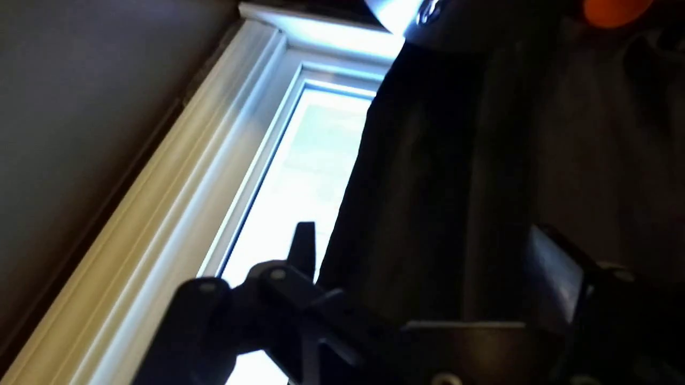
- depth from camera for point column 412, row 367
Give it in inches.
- about 2.8 inches
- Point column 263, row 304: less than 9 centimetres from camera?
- no
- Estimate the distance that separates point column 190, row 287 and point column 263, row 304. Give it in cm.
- about 2.0 centimetres
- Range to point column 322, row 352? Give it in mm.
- about 98 millimetres
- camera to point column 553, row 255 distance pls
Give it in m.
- about 0.140 metres
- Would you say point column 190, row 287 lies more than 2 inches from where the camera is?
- yes
